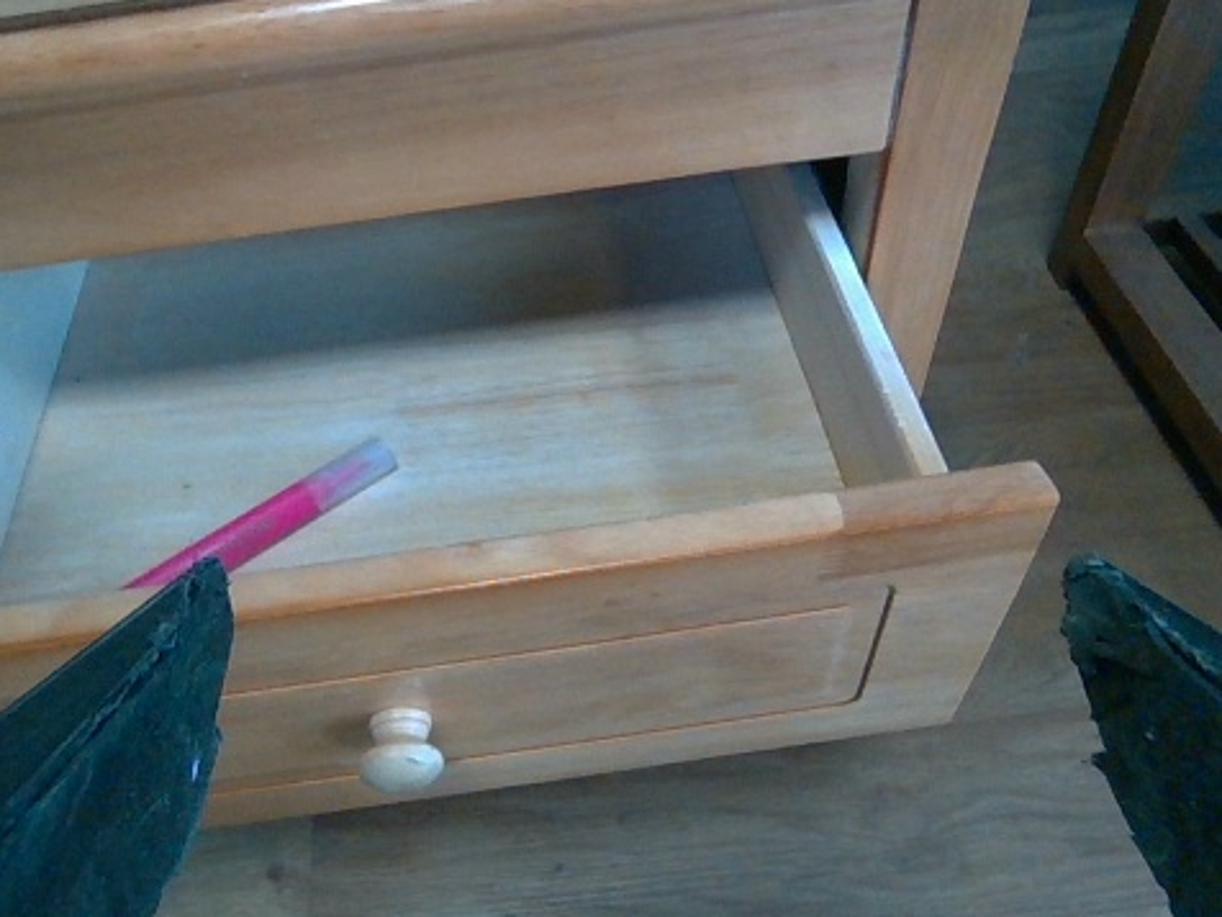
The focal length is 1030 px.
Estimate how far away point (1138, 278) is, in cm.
74.4
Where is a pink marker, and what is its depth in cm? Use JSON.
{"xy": [263, 517], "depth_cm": 39.4}
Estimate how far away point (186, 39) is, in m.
0.282
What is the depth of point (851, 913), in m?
0.548
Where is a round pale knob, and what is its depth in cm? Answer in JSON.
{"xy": [401, 748], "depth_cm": 29.3}
